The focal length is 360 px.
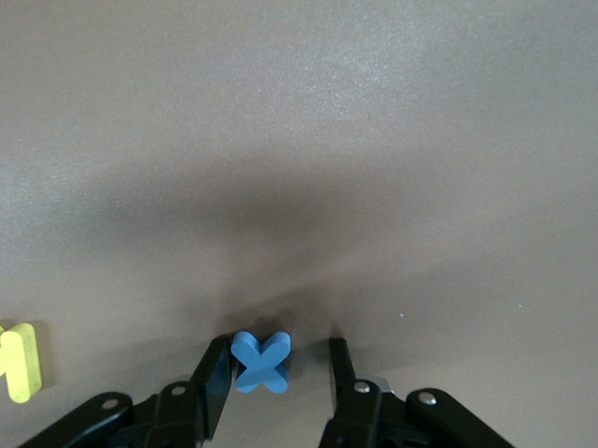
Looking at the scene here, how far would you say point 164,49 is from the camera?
0.422 ft

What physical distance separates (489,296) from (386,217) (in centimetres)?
5.6

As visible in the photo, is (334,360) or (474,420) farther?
(334,360)

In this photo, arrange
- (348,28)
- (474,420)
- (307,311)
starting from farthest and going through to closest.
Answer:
(307,311) > (348,28) > (474,420)

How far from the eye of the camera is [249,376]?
150 mm

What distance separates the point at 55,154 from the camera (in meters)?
0.137

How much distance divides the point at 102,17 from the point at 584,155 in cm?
18.4

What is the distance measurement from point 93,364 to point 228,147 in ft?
0.368

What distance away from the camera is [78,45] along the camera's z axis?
0.128 m

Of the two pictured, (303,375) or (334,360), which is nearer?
(334,360)

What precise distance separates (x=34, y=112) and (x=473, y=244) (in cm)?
17.6

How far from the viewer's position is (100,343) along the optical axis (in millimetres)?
154

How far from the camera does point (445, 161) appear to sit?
137 millimetres

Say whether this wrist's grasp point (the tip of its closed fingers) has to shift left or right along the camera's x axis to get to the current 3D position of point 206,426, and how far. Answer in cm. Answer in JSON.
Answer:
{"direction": "left", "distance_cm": 2.1}

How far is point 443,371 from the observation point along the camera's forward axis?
0.157 m

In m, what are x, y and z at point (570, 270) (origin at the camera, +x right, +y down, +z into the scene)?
(0.110, 0.018, 0.146)

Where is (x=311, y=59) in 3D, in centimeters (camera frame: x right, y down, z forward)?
(0.4, -6.0, 12.9)

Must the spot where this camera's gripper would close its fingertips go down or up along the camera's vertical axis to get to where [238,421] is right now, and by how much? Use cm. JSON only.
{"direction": "down", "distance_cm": 2.9}

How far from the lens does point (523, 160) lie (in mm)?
136

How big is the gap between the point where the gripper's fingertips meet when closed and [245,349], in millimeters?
23

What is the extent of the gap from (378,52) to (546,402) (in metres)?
0.166

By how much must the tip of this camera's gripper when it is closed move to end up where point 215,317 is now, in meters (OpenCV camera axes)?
(-0.025, -0.021, -0.012)

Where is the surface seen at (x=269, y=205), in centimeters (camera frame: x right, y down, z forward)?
(-1.2, -0.8, 14.1)

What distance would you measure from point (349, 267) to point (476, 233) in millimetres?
52

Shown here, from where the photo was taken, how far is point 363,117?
0.437 ft

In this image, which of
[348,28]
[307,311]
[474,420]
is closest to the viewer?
[474,420]

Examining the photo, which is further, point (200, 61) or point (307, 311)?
point (307, 311)
